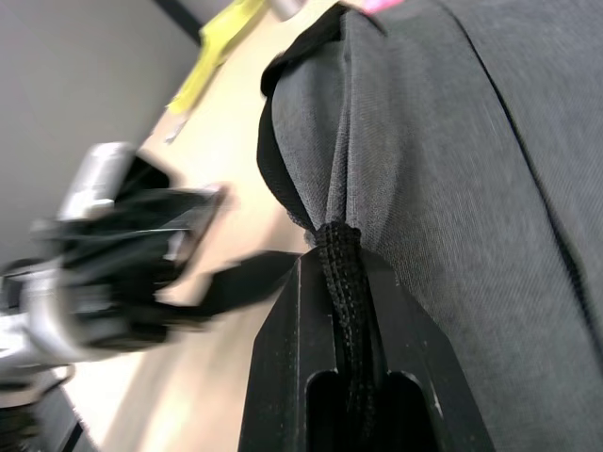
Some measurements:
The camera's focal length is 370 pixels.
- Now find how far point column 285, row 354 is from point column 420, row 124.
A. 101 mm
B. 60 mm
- A
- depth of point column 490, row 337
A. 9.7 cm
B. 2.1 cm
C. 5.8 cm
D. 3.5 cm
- A
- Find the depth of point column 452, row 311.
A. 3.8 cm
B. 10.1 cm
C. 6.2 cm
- B
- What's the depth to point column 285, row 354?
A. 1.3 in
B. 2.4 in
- B
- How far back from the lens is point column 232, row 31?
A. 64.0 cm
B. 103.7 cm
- A
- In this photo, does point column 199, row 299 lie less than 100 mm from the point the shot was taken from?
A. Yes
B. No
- B
